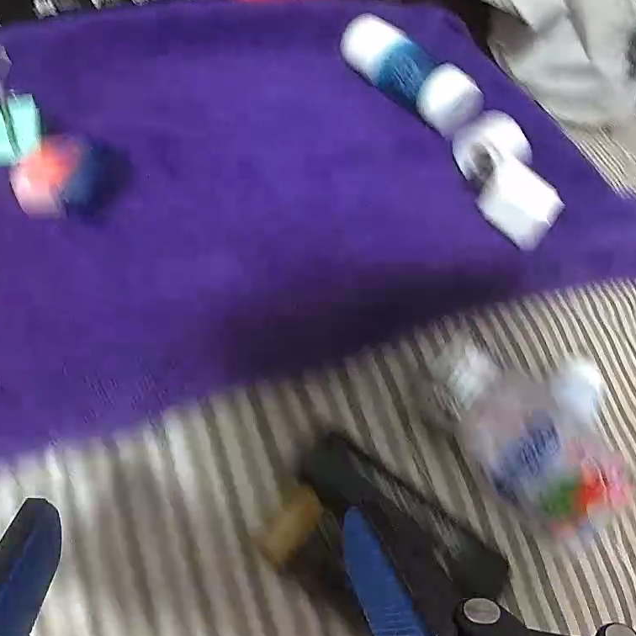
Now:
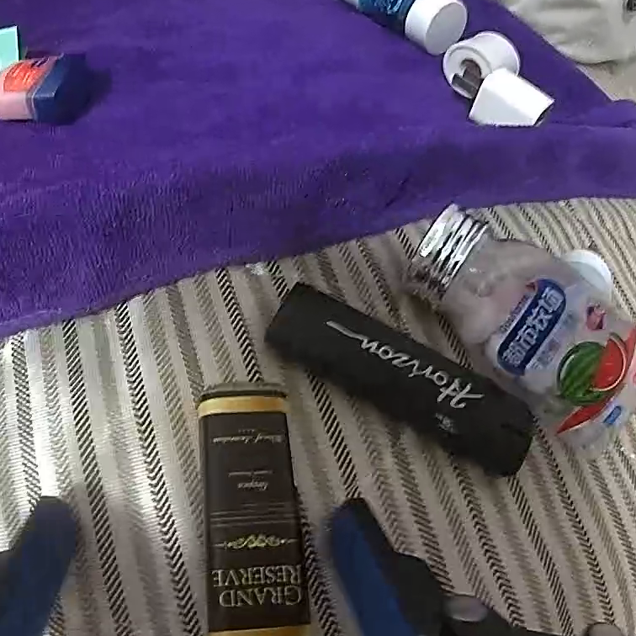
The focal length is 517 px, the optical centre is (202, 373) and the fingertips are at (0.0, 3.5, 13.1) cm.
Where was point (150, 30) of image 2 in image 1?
[169, 107]
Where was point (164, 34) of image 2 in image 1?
[183, 113]
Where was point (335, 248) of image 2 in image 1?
[353, 360]
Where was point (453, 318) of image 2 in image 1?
[460, 438]
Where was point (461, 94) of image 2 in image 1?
[470, 180]
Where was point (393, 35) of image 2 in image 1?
[406, 114]
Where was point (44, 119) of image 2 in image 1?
[70, 213]
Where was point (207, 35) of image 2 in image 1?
[227, 115]
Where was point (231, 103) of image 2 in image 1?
[253, 194]
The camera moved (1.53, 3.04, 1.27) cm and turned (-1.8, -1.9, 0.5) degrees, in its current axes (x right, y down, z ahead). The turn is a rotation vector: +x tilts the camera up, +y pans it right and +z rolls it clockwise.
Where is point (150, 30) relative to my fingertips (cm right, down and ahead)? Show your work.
Match in image 1: (169, 107)
Lens distortion: too large to triangulate
Depth ≈ 21.5 cm
Right of the camera ≈ -2.6 cm
Down from the camera ≈ -17.0 cm
Offset = (right, down, depth) - fingertips = (-2.6, -17.0, 21.5) - (0.0, 3.5, 13.1) = (-2.6, -20.5, 8.4) cm
Between the fingers? no
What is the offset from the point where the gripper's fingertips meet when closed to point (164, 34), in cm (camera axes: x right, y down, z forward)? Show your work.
Match in image 1: (183, 113)
Lens distortion: too large to triangulate
Depth ≈ 21.2 cm
Right of the camera ≈ -1.8 cm
Down from the camera ≈ -16.5 cm
Offset = (right, down, depth) - fingertips = (-1.8, -16.5, 21.2) - (0.0, 3.5, 13.1) = (-1.8, -20.0, 8.1) cm
Between the fingers? no
